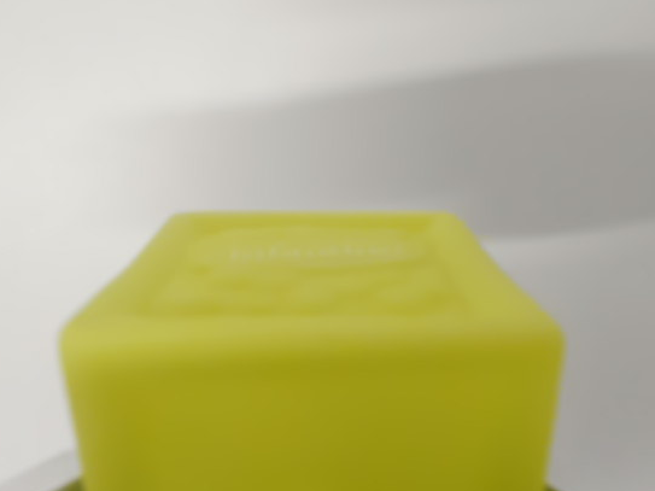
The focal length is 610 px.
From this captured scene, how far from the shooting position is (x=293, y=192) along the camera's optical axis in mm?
232

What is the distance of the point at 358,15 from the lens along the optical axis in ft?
0.706

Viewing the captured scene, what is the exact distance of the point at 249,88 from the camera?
22.2cm

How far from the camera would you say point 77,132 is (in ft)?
0.742

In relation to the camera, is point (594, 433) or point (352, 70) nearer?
point (352, 70)

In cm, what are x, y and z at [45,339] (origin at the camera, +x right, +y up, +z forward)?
(-11.5, -3.9, 24.9)

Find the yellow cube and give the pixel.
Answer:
(311, 381)

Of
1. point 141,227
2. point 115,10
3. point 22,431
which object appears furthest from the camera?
point 22,431

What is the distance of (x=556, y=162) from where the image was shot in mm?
230

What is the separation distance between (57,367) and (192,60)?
0.449 feet

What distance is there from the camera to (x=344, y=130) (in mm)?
226

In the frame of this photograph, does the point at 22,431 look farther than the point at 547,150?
Yes

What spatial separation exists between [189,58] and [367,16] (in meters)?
0.064

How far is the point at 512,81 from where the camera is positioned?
0.727 feet

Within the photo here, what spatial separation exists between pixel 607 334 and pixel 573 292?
2.4 centimetres

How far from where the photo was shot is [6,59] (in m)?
0.219

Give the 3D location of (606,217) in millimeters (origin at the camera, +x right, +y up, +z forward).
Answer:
(106, 11, 236)
